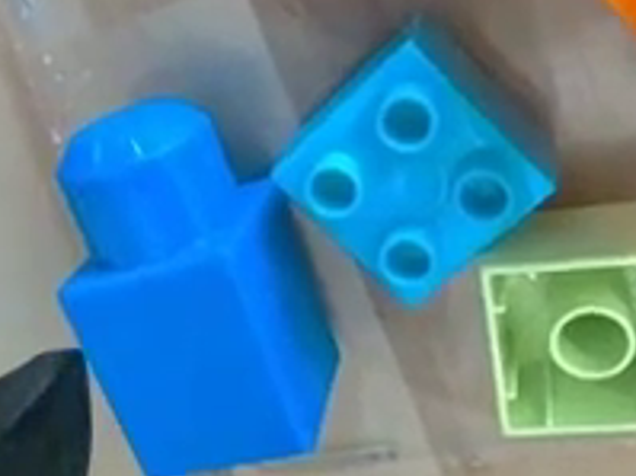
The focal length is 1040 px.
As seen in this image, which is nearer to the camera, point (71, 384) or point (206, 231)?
point (71, 384)

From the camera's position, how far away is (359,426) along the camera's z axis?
211 mm

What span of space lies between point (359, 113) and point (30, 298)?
0.090 meters

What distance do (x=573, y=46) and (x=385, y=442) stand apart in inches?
3.49

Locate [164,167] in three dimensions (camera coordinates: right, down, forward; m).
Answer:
(-0.024, -0.011, 0.162)

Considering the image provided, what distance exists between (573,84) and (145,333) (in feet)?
0.266

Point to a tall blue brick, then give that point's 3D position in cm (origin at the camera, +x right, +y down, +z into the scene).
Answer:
(186, 317), at (-2.1, 1.3, 16.7)

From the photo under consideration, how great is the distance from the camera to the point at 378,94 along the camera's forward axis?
15.6cm

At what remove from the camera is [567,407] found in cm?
17.3

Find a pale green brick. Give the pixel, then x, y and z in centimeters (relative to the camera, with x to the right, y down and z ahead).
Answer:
(589,343), at (4.4, 1.7, 16.7)

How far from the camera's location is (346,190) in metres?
0.163

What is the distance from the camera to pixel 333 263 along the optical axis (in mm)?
195

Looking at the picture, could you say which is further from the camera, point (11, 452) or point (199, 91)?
point (199, 91)

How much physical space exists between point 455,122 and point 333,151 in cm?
1.9

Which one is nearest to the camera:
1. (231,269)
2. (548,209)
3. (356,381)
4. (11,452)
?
(11,452)

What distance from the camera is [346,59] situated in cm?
17.7

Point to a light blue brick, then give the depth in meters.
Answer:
[410, 164], 0.160 meters

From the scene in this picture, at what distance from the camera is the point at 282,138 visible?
0.186 m

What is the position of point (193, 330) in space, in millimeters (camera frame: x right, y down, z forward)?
(-20, 15, 167)

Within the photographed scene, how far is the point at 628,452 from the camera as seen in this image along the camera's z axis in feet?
0.663
